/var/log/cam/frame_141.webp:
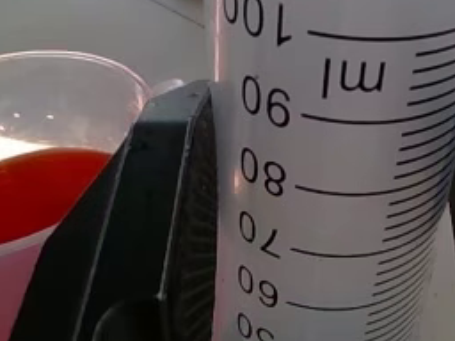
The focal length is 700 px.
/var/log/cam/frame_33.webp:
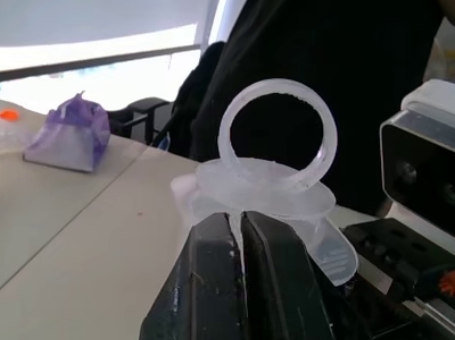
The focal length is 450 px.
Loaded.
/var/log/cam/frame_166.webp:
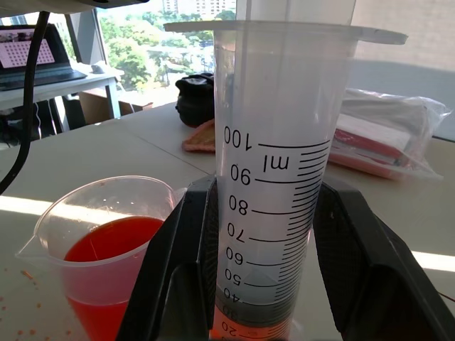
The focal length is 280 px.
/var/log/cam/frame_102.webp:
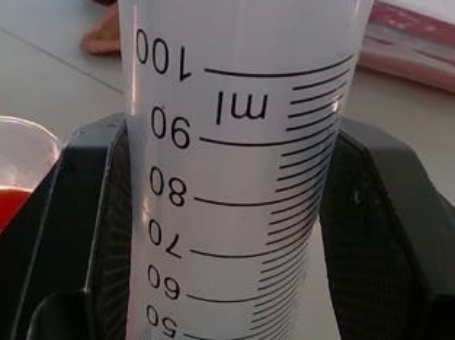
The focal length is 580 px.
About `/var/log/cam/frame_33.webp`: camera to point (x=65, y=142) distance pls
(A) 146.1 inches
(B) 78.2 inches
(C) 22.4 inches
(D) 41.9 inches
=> (C) 22.4 inches
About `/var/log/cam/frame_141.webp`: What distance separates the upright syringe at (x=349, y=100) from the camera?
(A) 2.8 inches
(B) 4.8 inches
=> (A) 2.8 inches
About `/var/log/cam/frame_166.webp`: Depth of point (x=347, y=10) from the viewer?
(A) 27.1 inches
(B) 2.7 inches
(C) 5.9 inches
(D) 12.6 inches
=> (B) 2.7 inches
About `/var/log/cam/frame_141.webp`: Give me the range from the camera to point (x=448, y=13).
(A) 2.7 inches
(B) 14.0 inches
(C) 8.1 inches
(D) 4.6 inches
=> (A) 2.7 inches
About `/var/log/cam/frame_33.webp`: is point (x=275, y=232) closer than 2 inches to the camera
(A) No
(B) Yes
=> (A) No
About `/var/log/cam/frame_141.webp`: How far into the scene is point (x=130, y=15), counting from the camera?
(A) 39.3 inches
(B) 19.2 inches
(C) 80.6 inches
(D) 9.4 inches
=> (B) 19.2 inches
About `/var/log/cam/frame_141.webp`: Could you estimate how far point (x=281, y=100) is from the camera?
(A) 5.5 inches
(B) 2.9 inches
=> (B) 2.9 inches
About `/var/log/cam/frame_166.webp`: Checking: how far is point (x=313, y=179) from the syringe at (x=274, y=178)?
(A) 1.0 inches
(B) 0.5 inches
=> (B) 0.5 inches
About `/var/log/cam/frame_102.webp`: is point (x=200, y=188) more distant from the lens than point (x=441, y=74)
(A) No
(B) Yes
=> (A) No
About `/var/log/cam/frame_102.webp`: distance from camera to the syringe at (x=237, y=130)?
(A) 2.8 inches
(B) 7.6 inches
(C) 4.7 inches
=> (A) 2.8 inches
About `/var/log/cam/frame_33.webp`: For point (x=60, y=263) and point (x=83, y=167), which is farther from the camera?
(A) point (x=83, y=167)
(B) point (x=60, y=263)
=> (A) point (x=83, y=167)
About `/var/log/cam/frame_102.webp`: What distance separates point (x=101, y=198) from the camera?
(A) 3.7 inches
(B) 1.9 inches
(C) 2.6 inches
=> (C) 2.6 inches
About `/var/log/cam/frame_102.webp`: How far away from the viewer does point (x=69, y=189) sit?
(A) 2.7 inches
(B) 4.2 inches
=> (A) 2.7 inches
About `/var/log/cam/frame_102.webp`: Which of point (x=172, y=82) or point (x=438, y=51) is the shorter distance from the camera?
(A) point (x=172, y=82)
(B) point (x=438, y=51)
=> (A) point (x=172, y=82)
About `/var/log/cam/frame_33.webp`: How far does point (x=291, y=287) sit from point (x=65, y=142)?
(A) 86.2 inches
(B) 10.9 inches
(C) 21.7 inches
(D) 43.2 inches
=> (C) 21.7 inches
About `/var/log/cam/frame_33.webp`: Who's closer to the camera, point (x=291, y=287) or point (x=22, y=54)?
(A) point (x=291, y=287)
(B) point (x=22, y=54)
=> (A) point (x=291, y=287)
